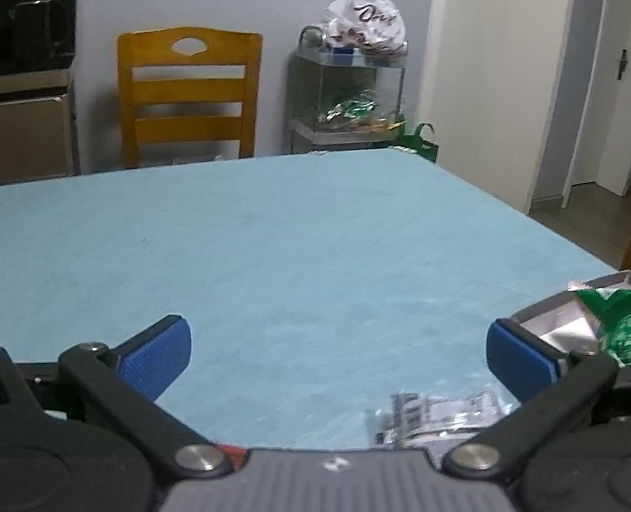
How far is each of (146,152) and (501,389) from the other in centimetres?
133.3

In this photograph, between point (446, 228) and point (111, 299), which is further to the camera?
point (446, 228)

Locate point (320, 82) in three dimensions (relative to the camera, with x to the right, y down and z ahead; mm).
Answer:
(14, -518, 1336)

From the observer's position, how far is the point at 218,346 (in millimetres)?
346

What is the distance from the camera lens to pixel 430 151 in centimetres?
172.8

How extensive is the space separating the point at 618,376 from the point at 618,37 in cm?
333.3

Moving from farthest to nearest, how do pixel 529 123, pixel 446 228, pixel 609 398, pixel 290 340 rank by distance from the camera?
pixel 529 123, pixel 446 228, pixel 290 340, pixel 609 398

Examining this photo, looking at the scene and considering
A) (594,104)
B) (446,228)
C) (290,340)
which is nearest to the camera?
(290,340)

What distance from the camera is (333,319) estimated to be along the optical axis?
1.273 feet

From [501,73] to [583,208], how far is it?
3.673ft

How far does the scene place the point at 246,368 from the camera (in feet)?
1.084

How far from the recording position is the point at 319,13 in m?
1.425

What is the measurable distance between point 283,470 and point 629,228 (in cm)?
303.4

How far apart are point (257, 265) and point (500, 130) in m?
2.197

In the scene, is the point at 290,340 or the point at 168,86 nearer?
the point at 290,340

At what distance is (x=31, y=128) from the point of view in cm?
90.7

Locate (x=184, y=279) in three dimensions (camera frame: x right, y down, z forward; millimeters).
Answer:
(-119, 23, 414)

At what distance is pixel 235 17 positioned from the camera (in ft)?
4.322

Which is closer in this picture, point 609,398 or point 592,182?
point 609,398

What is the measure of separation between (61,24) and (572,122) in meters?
2.493

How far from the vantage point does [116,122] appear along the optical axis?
4.368 ft

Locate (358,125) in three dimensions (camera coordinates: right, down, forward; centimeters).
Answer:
(13.9, -42.6, 148.2)

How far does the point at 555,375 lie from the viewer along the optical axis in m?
0.100
